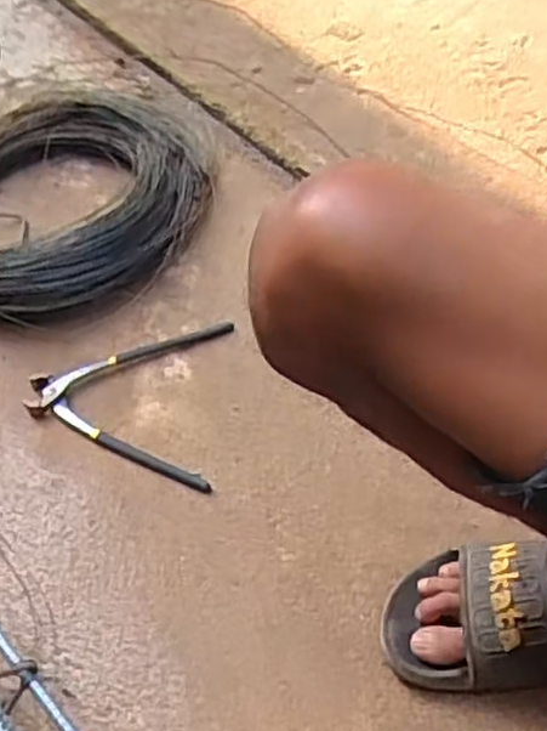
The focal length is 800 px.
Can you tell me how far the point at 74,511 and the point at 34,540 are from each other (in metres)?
0.042

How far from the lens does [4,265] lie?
2.706 feet

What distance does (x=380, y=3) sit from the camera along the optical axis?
1.163 meters

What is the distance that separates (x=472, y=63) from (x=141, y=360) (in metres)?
0.601

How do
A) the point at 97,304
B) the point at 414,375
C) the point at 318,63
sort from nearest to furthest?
the point at 414,375 < the point at 97,304 < the point at 318,63

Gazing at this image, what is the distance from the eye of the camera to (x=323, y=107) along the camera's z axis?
1.041 metres

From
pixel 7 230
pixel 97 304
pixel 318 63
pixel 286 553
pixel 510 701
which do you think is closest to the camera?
pixel 510 701

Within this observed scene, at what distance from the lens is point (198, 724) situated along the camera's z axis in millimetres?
602

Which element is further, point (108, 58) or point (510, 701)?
point (108, 58)

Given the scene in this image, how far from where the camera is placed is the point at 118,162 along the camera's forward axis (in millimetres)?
990

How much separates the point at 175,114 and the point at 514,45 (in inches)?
17.86

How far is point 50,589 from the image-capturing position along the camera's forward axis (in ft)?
2.220

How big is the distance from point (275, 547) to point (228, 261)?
336mm

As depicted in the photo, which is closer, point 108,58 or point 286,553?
point 286,553

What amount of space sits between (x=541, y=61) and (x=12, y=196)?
691mm

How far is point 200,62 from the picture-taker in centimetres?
108.8

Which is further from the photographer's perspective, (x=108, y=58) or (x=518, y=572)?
(x=108, y=58)

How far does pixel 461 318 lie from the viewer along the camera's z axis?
1.178 feet

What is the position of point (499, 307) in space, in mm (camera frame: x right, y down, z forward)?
(103, -26, 366)

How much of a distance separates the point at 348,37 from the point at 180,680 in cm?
87.9

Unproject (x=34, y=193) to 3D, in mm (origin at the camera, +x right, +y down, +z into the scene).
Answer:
(-291, -208, 992)

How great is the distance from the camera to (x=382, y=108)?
1024 millimetres

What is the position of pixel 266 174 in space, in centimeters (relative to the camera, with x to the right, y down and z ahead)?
(-0.9, -23.4, 100.0)
